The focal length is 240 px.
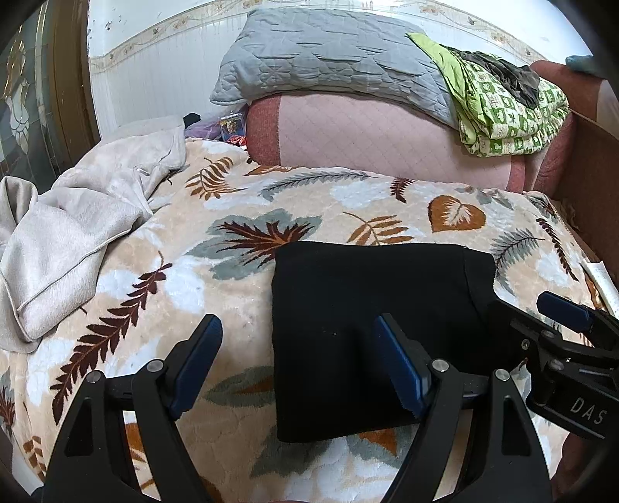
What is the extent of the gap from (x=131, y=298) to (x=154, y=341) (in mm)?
79

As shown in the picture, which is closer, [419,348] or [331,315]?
[419,348]

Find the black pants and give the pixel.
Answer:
(368,329)

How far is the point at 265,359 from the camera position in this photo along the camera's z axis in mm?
176

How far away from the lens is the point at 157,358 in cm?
15.9

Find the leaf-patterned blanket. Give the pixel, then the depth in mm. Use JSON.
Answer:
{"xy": [155, 271], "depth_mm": 242}

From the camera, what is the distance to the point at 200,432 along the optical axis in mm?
122

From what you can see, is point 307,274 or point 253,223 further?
point 253,223

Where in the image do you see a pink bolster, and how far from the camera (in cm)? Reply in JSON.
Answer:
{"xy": [387, 136], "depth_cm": 46.5}

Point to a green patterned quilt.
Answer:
(503, 112)

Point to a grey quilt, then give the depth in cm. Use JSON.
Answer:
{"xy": [329, 58], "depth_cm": 38.8}

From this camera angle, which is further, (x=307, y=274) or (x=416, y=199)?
(x=416, y=199)

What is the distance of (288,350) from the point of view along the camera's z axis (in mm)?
137

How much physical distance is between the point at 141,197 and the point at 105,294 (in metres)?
0.220

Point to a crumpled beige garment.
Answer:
(77, 224)

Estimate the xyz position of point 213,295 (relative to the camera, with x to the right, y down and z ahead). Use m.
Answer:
(-0.080, 0.041, 0.215)

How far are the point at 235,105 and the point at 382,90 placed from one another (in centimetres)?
35.6

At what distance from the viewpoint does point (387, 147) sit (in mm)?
478

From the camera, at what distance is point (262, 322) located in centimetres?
20.1

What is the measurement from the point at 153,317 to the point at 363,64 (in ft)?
1.890

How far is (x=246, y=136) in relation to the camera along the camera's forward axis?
0.545 meters

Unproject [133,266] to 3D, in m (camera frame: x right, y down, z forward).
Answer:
(-0.198, 0.015, 0.238)

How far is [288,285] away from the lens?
0.171m
